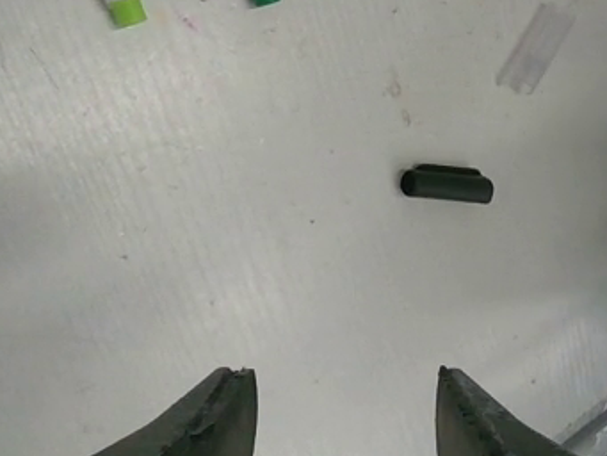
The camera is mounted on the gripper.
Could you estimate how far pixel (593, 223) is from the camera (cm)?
34.5
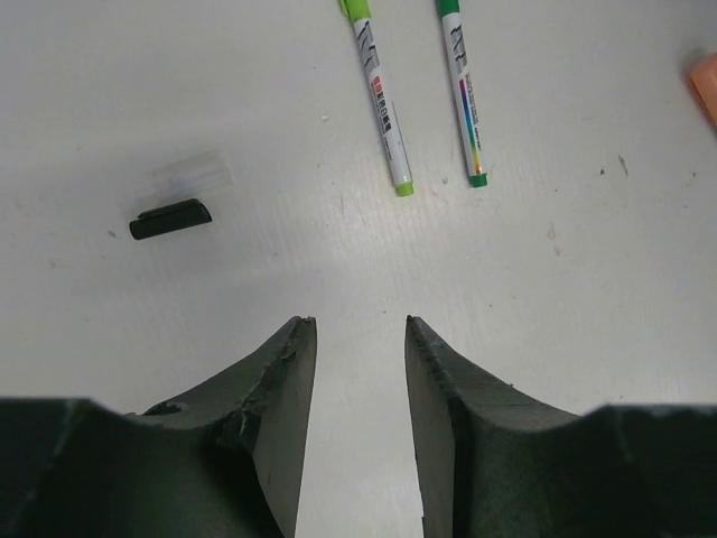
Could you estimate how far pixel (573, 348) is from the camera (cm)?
30.4
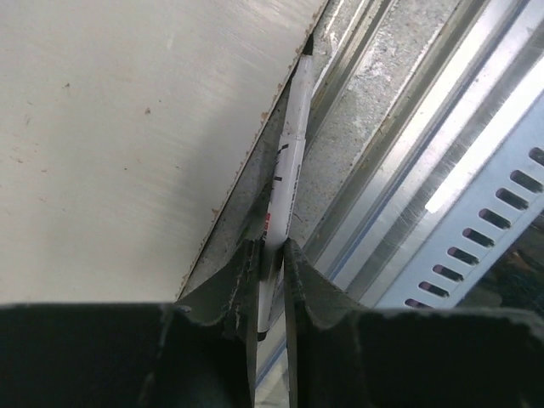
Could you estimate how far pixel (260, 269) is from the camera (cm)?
13.1
